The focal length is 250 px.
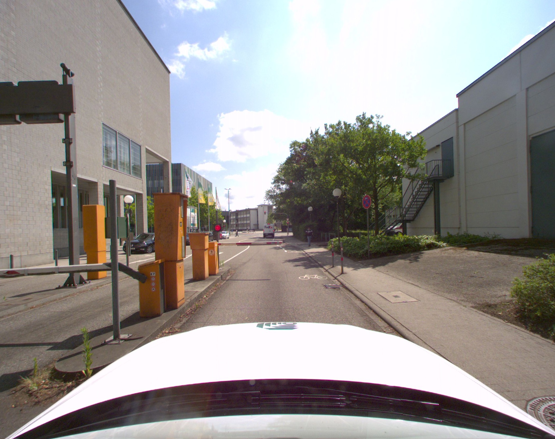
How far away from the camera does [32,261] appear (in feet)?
37.9

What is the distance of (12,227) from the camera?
1076 cm

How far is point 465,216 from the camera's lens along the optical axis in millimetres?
14034

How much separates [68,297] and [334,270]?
7.58 metres

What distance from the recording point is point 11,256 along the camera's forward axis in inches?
352

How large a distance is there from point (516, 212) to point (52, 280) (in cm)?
1872

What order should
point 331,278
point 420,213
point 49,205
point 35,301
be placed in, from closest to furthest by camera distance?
point 35,301
point 331,278
point 49,205
point 420,213

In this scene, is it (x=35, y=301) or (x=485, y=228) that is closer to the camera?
(x=35, y=301)

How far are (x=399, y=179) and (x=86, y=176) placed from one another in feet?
58.9

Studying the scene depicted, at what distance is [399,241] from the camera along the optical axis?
1102 cm

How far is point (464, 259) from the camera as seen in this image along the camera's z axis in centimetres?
802

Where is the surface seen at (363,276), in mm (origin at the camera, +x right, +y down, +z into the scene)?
(2581, 1692, 7399)

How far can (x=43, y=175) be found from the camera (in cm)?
1236

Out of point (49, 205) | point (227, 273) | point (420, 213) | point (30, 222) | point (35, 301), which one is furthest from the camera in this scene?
point (420, 213)

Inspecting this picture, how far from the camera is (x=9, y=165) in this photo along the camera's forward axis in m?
10.8

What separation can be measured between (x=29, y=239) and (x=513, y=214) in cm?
2229

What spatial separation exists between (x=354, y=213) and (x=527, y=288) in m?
28.3

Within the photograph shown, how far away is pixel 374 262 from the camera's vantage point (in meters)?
9.69

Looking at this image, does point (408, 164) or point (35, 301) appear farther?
point (408, 164)

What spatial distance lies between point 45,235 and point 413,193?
21454mm

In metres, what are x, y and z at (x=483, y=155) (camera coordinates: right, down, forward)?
(10.48, -3.18, 12.90)

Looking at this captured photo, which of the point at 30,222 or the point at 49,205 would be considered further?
the point at 49,205

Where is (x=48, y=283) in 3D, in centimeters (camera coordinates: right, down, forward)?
(-749, 204, 789)
